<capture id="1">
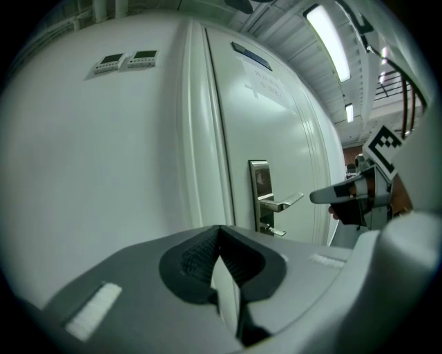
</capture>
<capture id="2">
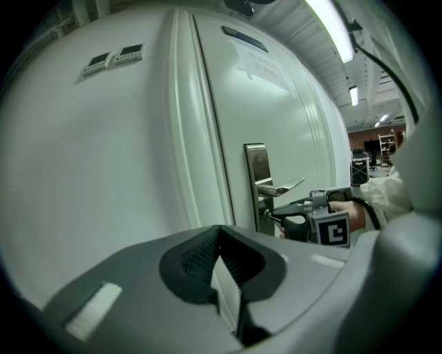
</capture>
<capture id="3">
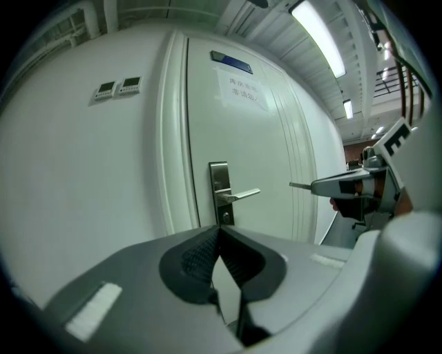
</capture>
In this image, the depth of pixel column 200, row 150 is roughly 13.3 inches.
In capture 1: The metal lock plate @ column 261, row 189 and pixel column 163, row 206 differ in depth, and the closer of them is pixel column 163, row 206.
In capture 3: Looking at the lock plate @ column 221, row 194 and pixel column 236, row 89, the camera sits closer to the lock plate @ column 221, row 194.
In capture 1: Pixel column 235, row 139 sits 9.8 inches from the camera.
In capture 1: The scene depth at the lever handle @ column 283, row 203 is 8.8 inches.
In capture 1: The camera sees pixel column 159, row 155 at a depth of 7.0 inches.
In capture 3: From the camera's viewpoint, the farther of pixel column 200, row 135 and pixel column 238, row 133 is pixel column 238, row 133.
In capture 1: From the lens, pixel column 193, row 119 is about 7.5 inches away.
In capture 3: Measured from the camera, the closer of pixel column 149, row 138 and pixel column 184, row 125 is pixel column 149, row 138.
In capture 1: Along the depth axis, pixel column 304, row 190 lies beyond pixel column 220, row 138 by 6.4 inches.
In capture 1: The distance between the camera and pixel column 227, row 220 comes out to 8.8 inches.
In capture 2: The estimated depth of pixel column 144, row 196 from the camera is 6.6 inches.
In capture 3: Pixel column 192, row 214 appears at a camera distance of 12.6 inches.
